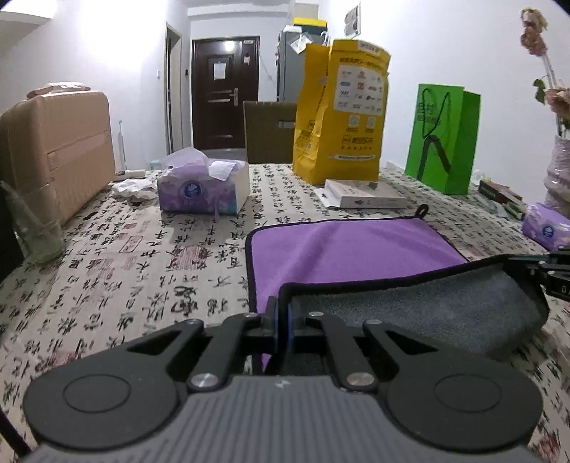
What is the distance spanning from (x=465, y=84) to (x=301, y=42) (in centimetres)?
227.5

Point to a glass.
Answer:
(36, 228)

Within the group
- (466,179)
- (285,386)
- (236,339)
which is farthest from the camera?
(466,179)

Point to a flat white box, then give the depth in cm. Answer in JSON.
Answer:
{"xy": [367, 194], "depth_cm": 42.8}

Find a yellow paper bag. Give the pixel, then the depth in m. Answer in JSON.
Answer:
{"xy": [342, 121], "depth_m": 0.455}

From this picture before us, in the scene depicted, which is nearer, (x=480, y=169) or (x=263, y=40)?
(x=480, y=169)

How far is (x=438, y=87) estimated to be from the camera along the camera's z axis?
1.604 feet

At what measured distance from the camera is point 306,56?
445 millimetres

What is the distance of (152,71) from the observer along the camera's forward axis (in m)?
2.254

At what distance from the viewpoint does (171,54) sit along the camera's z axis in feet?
9.689

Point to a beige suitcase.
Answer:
(57, 150)

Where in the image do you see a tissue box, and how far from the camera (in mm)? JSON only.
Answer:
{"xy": [203, 189], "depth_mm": 370}

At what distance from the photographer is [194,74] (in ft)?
12.180

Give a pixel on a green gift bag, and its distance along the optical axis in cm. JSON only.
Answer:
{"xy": [442, 139], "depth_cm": 52.0}

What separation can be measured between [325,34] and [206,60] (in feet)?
7.533

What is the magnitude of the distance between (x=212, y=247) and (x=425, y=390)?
28.8 centimetres

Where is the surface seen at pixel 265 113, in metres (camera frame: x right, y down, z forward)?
(-0.080, -0.562, 1.110)

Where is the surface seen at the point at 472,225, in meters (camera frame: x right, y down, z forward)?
(0.342, -0.021, 0.394)

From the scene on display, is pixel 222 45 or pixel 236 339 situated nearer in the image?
pixel 236 339

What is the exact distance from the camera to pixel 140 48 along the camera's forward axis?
1.836 metres

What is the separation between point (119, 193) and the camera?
1.488ft

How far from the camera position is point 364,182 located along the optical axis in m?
0.485

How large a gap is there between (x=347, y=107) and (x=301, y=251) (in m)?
0.310
